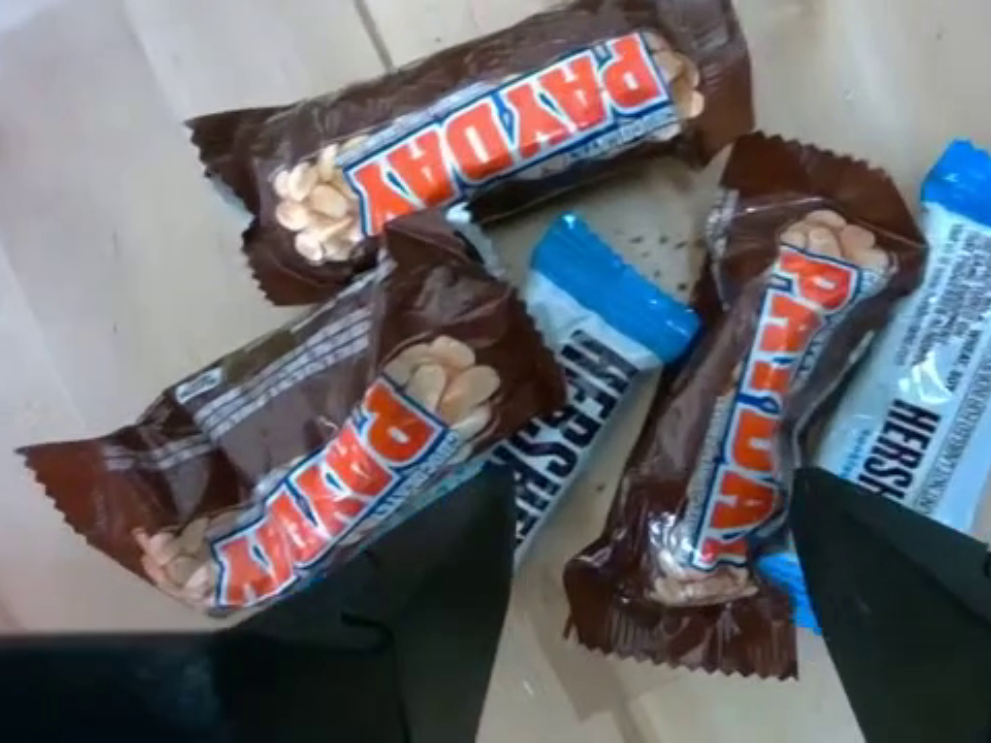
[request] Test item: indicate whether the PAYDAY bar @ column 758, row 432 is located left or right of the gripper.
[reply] right
